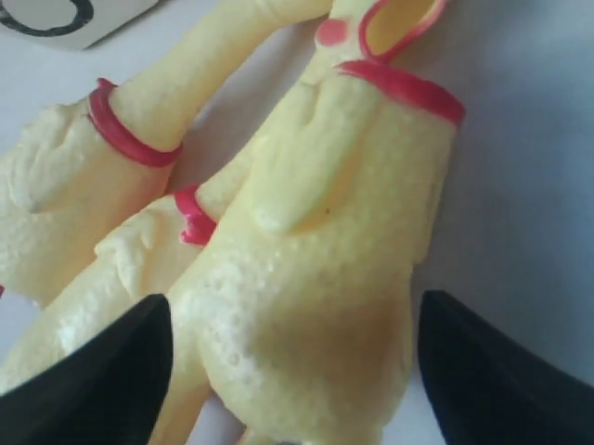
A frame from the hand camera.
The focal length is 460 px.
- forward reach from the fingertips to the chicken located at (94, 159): 4.3 inches
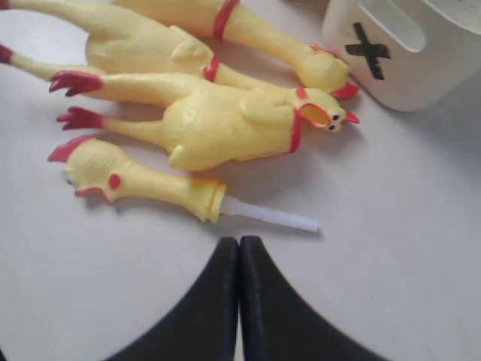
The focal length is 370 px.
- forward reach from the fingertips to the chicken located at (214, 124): 8.0 inches
